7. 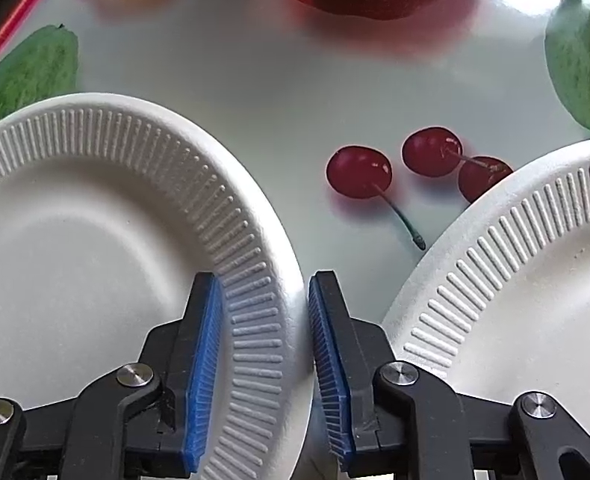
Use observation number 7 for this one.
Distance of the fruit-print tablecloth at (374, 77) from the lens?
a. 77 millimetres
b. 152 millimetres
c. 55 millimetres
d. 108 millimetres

b

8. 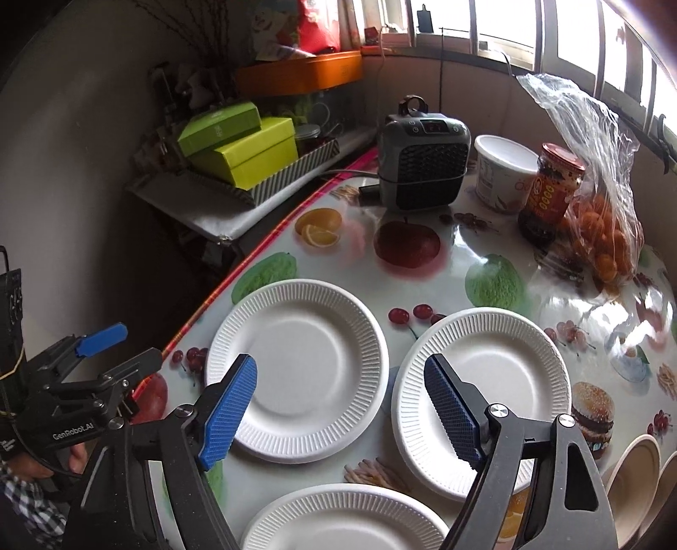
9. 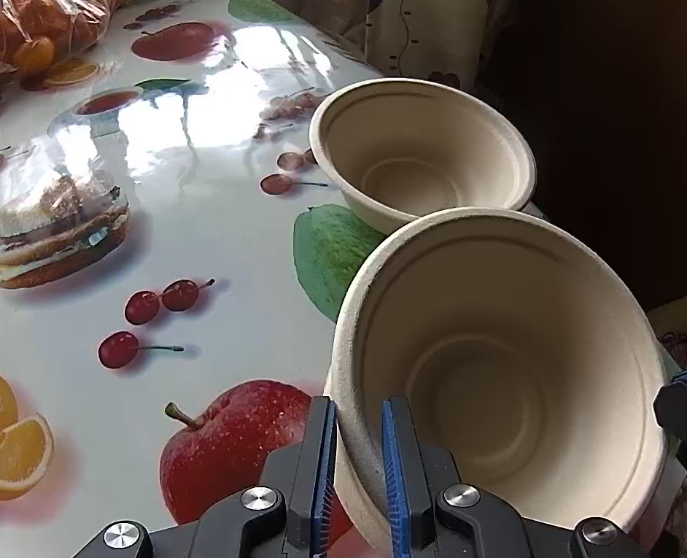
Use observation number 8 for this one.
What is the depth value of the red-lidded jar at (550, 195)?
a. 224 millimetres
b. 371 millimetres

a

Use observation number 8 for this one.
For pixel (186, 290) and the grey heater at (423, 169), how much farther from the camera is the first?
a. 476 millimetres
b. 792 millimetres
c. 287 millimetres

b

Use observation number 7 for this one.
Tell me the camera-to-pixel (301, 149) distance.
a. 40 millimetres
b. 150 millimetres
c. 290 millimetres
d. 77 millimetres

b

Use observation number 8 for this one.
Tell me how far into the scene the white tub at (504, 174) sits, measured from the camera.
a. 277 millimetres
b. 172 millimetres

a

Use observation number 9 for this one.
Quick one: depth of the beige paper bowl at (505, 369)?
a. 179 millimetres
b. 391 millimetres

a

